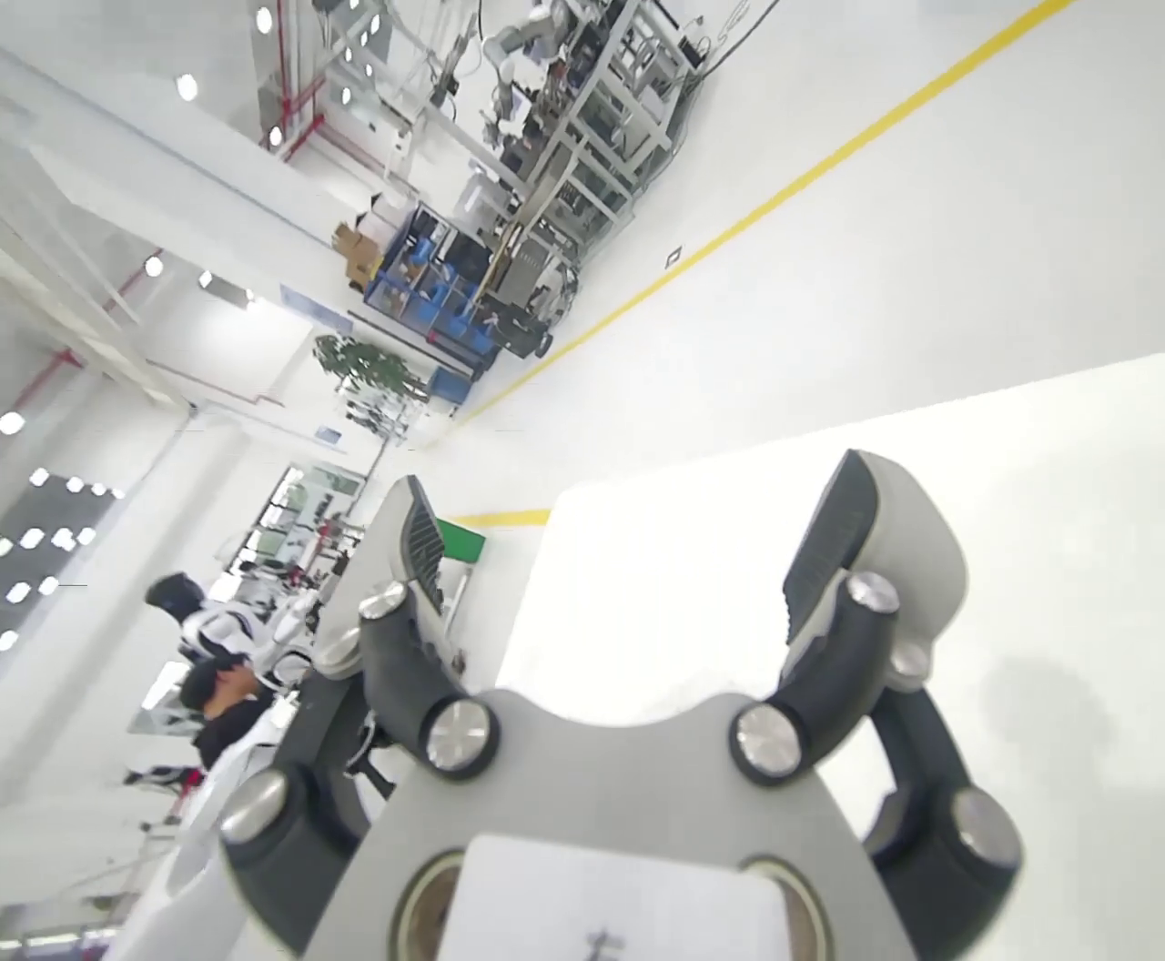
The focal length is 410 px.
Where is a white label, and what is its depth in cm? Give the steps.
Position in the image: (528, 899)
Endpoints: (454, 898), (783, 898)
Apparent span = 783 − 454 = 329 px
Physical span ≈ 3.5 cm
Depth = focal length × physical span / apparent span = 410 × 3.5 / 329 = 4.4 cm
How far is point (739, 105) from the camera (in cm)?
270.6
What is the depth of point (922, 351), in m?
1.076
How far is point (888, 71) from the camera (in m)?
1.652
